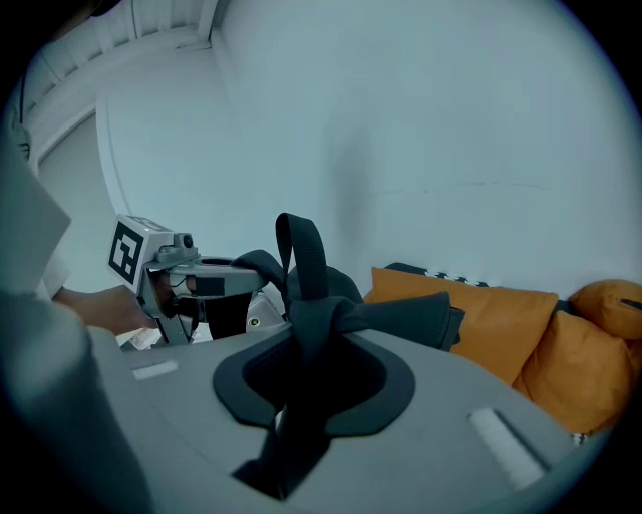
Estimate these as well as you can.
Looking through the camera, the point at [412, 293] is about 0.398 meters away.
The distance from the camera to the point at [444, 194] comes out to 0.333 meters.
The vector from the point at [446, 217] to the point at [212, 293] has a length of 0.540 meters.
